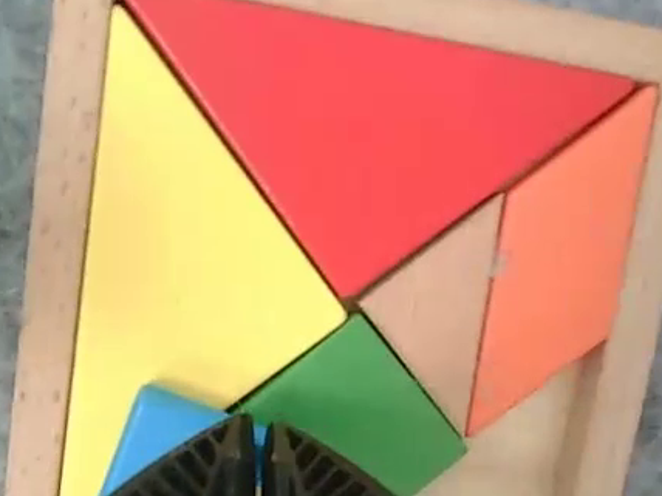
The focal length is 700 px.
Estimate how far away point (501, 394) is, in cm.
14.1
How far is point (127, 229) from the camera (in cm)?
13.2
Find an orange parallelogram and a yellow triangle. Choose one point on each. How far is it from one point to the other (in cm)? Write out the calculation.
Orange parallelogram: at (559, 268), depth ≈ 13.9 cm
Yellow triangle: at (172, 283), depth ≈ 13.4 cm
Offset in the image plane ≈ 7.6 cm
Depth offset = 13.9 - 13.4 = 0.5 cm
Total distance = √(offset in the image plane² + depth offset²) = √(7.6² + 0.5²) = 7.6 cm
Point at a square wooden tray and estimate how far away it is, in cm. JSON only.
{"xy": [36, 283], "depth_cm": 13.1}
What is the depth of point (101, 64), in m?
0.13
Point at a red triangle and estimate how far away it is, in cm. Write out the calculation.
Position in the image: (373, 144)
Edge pixels: (327, 278), (378, 28)
Size in pixels = √((378 - 327)² + (278 - 28)²) = 255 px
Actual size ≈ 4.8 cm
Distance from the camera = focal length · actual size / size in pixels = 700 · 4.8 / 255 = 13.2 cm
